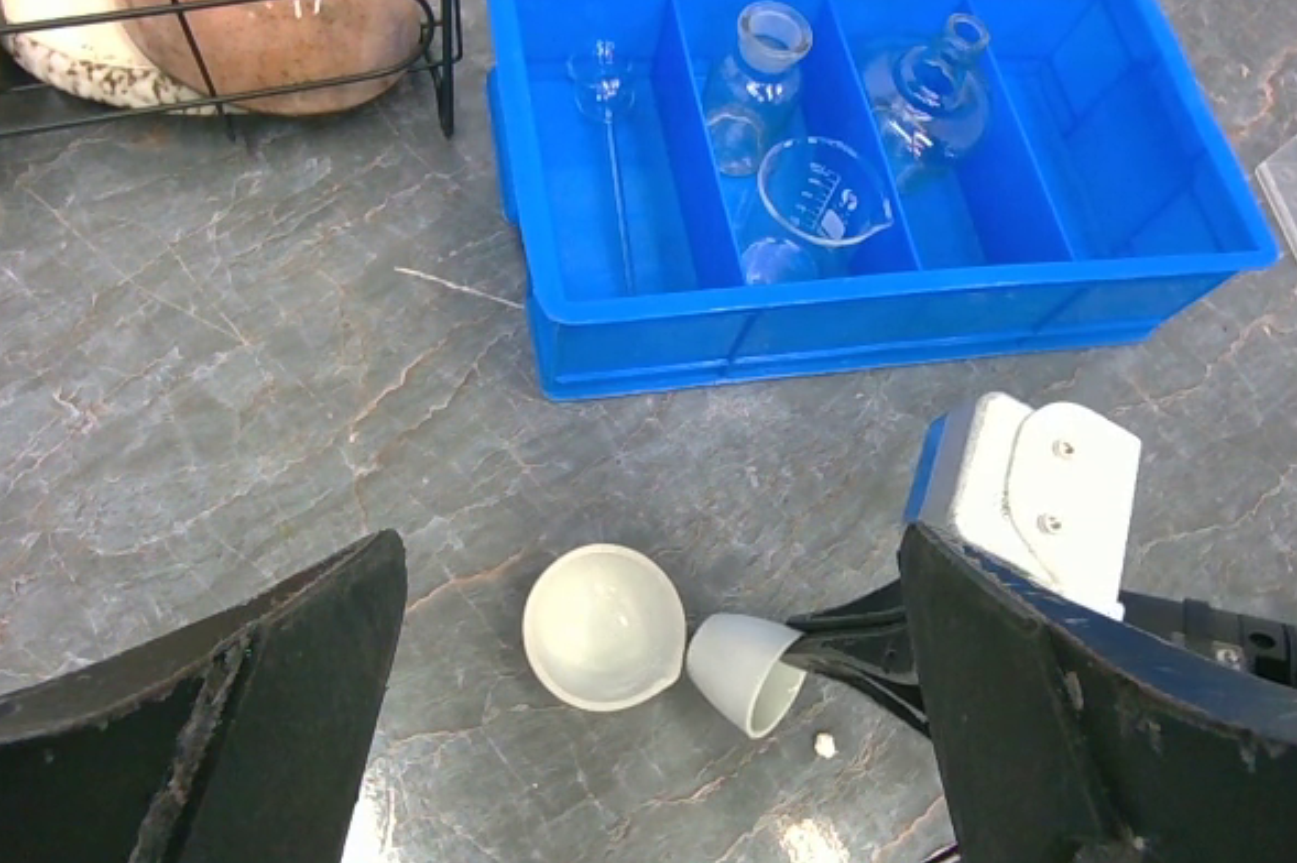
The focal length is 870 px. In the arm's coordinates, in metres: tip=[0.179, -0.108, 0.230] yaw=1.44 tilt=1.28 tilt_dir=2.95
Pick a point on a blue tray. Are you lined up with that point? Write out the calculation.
Blue tray: pixel (870, 318)
Spot straight below the gripper: (566, 685)
Gap right in the image ≈ 0.121 m
Gap up in the image ≈ 0.150 m
Image right, in the arm's axes = (cos(yaw), sin(yaw)) = (cos(1.44), sin(1.44)) = (0.130, 0.991)
Image up, in the arm's axes = (-sin(yaw), cos(yaw)) = (-0.991, 0.130)
Move = gap right × image right + gap up × image up = 0.121 × (0.130, 0.991) + 0.150 × (-0.991, 0.130) = (-0.133, 0.139) m
Target = tip + move = (0.179, -0.108) + (-0.133, 0.139) = (0.046, 0.031) m
Length of the move = √((-0.133)² + 0.139²) = 0.192 m
Lined up (within 0.02 m)? 0.192 ≥ 0.02, so no
